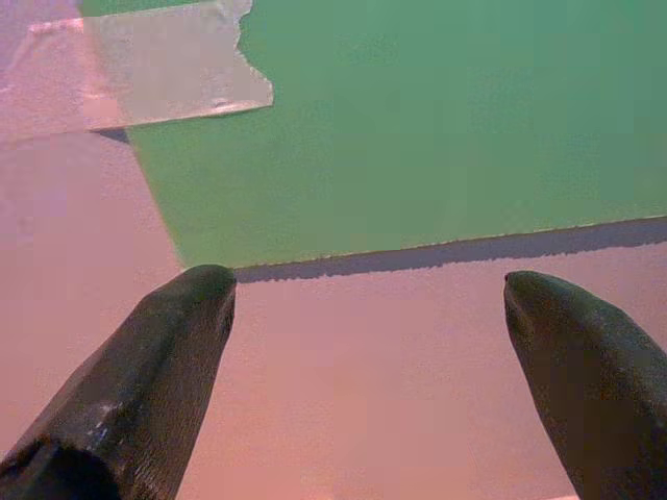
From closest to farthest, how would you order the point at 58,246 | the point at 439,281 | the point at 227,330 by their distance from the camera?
1. the point at 227,330
2. the point at 58,246
3. the point at 439,281

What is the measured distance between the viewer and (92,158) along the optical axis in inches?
8.96

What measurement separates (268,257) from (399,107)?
0.125 metres

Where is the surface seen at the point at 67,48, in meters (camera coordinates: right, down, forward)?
(-0.125, -0.093, 0.195)

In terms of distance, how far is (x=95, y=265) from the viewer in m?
0.270

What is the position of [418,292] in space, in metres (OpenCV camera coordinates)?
(0.062, 0.033, 0.326)

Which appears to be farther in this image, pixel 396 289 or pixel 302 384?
pixel 302 384

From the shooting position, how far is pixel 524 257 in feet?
0.993

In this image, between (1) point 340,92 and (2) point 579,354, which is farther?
(1) point 340,92

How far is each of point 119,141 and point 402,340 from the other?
25.6 cm

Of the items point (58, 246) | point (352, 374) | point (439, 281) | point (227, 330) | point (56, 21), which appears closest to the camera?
point (227, 330)

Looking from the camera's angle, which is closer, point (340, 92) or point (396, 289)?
point (340, 92)

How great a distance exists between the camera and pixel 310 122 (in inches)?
8.83

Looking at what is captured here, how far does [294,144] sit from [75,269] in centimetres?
16.5

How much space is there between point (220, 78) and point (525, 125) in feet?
0.533

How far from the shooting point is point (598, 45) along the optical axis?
20.9 cm

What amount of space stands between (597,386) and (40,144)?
0.855ft

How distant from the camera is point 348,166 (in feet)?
0.795

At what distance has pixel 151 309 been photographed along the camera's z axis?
2.84 inches

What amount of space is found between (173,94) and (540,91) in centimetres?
18.7

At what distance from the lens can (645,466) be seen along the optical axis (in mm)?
60

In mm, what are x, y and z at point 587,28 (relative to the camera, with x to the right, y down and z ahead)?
(120, -107, 204)

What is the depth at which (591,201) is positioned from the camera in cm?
26.7
